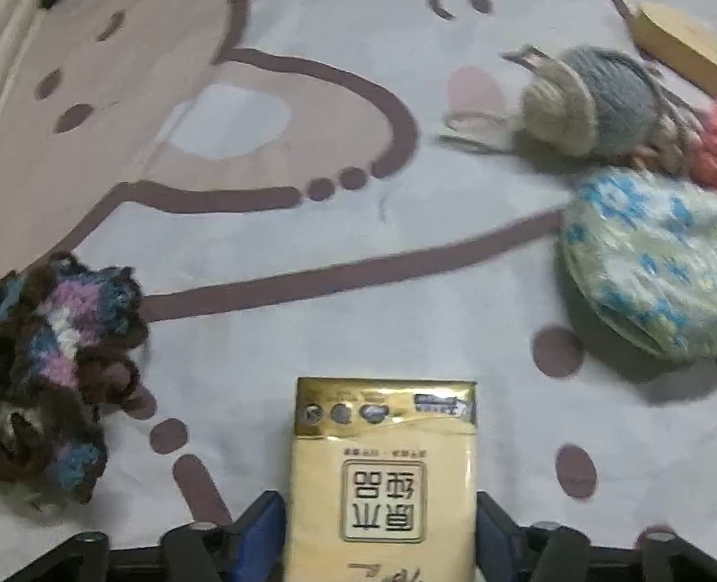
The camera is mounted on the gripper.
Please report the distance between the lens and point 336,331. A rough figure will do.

roughly 18 cm

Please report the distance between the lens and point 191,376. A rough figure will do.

roughly 18 cm

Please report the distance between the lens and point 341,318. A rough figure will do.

roughly 18 cm

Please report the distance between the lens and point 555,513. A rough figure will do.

roughly 15 cm

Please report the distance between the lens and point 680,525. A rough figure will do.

roughly 15 cm

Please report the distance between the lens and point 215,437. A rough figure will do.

roughly 17 cm

